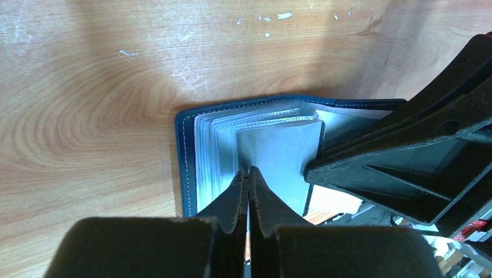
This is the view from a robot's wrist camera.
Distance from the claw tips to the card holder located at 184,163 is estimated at 4 cm.
